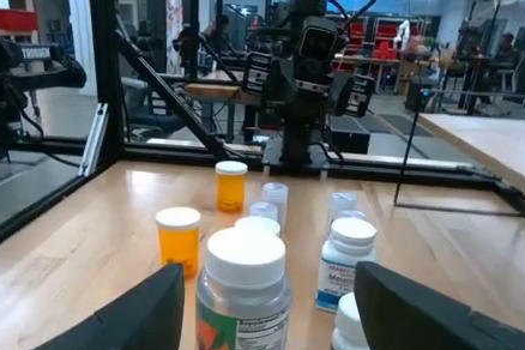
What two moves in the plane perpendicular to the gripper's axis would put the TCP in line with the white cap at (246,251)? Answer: 0.007 metres to the left, 0.049 metres down.
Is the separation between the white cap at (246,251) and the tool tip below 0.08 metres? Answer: No.
